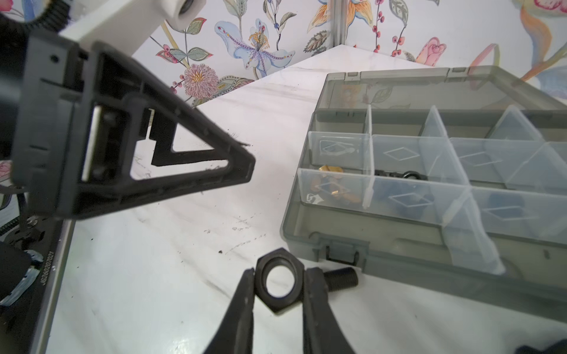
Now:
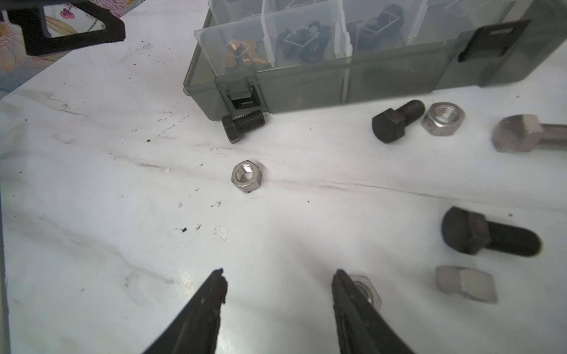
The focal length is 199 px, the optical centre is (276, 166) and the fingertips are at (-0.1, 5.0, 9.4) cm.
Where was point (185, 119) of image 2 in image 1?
[261, 238]
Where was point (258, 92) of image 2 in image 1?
[360, 258]
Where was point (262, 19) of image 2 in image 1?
[372, 179]
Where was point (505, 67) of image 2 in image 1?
out of view
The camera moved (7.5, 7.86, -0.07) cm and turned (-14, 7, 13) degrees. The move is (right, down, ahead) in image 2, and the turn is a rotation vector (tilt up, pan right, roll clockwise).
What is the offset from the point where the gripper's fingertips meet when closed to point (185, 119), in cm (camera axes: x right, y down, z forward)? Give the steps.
Same point in image 1: (261, 238)
Lens distortion: small, but non-square pixels can throw off triangulation
Depth by eye ≈ 23.8 cm
Right of the camera ≈ -10.8 cm
Down from the camera ≈ -5.3 cm
Offset = (right, down, depth) − fingertips = (-10.8, -5.3, 23.8) − (-0.1, 5.0, 9.4) = (-10.7, -10.3, 14.4) cm
Between the fingers? no
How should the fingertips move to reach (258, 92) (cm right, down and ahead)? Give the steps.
Same point in image 1: (360, 258)
Lens distortion: small, but non-square pixels can throw off triangulation
Depth by eye ≈ 18.6 cm
Right of the camera ≈ -1.7 cm
Down from the camera ≈ -6.5 cm
Offset = (right, down, depth) − fingertips = (-1.7, -6.5, 18.6) − (-0.1, 5.0, 9.4) = (-1.6, -11.5, 9.2) cm
Between the fingers? no
